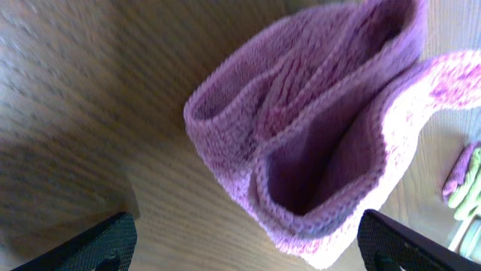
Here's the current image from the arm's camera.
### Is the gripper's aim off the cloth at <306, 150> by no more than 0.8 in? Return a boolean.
False

